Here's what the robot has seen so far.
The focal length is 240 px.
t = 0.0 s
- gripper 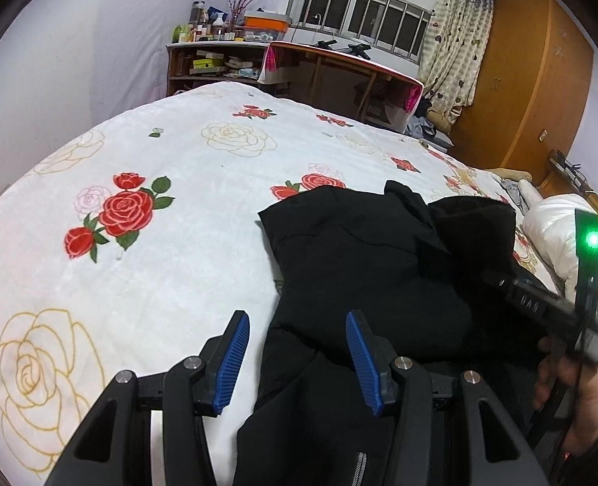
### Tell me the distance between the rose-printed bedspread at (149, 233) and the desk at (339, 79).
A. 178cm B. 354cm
A

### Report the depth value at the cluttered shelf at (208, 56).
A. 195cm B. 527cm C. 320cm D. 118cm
D

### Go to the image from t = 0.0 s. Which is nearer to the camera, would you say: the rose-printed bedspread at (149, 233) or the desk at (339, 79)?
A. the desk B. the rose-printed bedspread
B

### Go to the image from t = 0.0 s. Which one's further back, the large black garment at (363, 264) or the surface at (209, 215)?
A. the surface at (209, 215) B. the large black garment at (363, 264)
A

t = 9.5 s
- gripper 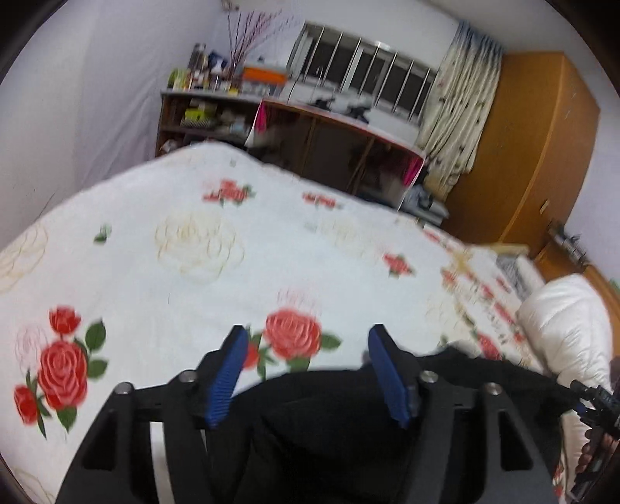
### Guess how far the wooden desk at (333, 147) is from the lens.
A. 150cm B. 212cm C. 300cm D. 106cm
A

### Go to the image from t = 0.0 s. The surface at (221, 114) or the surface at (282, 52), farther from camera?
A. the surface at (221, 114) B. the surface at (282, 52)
B

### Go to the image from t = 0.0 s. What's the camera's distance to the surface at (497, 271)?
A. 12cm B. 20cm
B

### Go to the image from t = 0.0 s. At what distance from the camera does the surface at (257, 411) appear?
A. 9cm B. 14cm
B

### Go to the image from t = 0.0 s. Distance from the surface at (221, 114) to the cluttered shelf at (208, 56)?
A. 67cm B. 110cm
B

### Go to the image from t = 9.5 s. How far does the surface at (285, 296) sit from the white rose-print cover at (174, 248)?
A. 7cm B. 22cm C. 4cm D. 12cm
B

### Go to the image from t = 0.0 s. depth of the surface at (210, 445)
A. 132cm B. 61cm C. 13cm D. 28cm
C

